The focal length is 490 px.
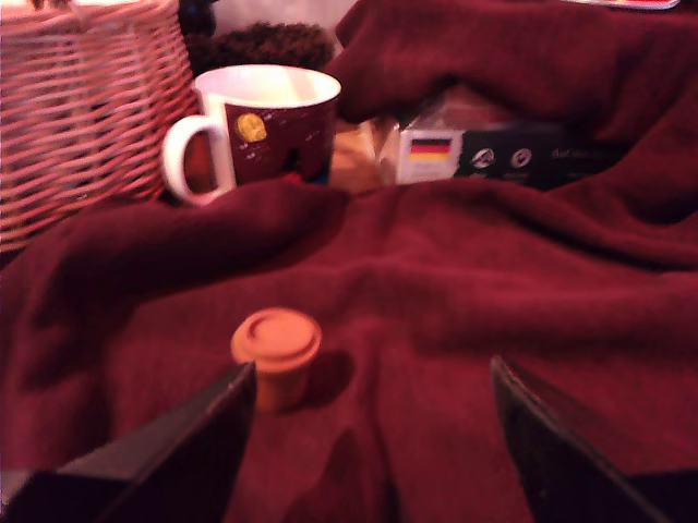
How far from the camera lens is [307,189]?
0.924 ft

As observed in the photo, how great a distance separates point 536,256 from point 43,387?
0.25 meters

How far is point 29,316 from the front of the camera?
0.600ft

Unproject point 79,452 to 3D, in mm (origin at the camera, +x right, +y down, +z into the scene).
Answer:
(-85, 58, 153)

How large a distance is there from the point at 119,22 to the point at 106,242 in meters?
0.11

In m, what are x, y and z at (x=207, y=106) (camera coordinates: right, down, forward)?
(-0.077, -0.085, 0.264)

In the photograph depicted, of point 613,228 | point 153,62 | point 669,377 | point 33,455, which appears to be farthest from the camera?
point 613,228

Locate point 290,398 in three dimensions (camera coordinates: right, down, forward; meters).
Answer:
(-0.022, 0.048, 0.177)

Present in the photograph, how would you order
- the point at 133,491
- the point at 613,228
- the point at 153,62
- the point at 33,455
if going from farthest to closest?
the point at 613,228 → the point at 153,62 → the point at 33,455 → the point at 133,491

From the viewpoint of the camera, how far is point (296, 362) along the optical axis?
16.4 centimetres

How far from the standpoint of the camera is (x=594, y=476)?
0.08 meters

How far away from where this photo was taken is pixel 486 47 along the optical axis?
11.04 inches

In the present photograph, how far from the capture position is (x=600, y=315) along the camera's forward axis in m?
0.22

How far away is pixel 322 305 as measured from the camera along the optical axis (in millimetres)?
227

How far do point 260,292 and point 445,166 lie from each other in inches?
6.60

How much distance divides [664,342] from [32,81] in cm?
29.8

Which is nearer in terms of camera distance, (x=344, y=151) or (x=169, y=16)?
(x=169, y=16)

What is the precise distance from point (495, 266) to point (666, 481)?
216 millimetres

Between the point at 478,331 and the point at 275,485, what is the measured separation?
0.11 m

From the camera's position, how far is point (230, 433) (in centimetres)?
10.9

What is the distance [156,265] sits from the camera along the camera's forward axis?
0.22 metres

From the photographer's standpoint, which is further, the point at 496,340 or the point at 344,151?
the point at 344,151
